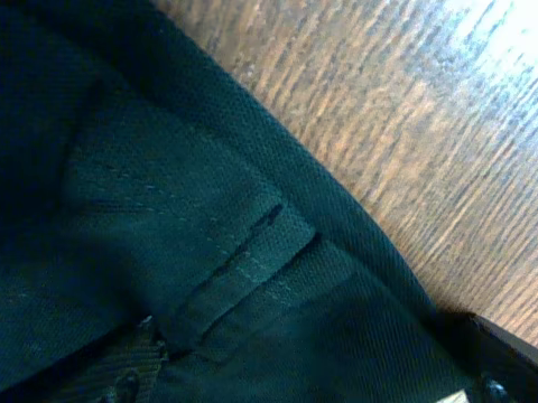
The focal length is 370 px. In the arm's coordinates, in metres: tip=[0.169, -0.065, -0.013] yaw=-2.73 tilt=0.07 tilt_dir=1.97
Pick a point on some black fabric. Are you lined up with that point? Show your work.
Black fabric: pixel (147, 206)
Going straight down, the gripper lands at: (306, 333)
Error right in the picture ≈ -0.033 m
Error up in the picture ≈ 0.040 m
Picture right, in the arm's axes = (cos(yaw), sin(yaw)) = (cos(-2.73), sin(-2.73)) = (-0.916, -0.400)
Picture up, in the arm's axes = (-sin(yaw), cos(yaw)) = (0.400, -0.916)
Move = error right × picture right + error up × picture up = -0.033 × (-0.916, -0.400) + 0.040 × (0.400, -0.916) = (0.046, -0.023) m
New position = tip + move = (0.169, -0.065) + (0.046, -0.023) = (0.215, -0.088) m
Length of the move = √(0.046² + (-0.023)²) = 0.051 m
Lined up (within 0.02 m)? 0.051 ≥ 0.02, so no
